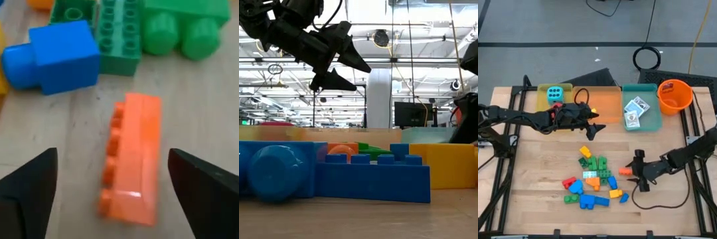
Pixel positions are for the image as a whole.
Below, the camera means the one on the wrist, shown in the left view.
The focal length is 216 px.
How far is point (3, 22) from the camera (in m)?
0.178
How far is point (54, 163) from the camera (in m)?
0.094
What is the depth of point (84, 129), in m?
0.140
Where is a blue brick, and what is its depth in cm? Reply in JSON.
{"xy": [58, 56], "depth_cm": 12.7}
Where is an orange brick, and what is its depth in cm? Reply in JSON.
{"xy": [133, 159], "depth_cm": 10.7}
